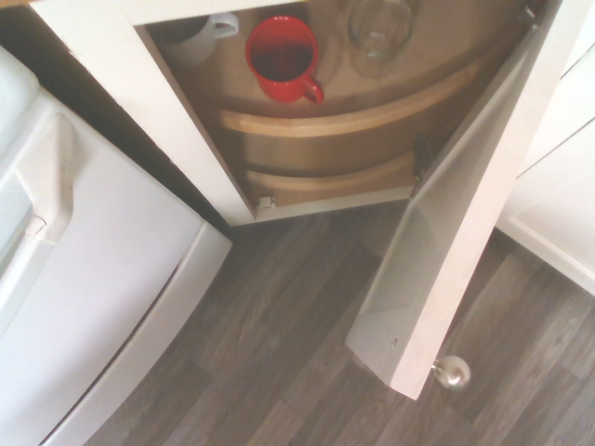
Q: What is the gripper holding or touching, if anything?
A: No gripper is visible in the photo, and nothing is seen being held.
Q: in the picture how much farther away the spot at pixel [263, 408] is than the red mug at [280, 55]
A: 35.4 centimetres
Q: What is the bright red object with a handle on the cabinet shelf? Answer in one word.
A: Mug
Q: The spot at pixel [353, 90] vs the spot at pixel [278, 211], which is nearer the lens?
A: the spot at pixel [353, 90]
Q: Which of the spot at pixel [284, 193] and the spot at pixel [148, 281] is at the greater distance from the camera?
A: the spot at pixel [284, 193]
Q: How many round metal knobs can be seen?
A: There is one round metal knob.
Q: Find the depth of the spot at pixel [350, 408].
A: 110.8 centimetres
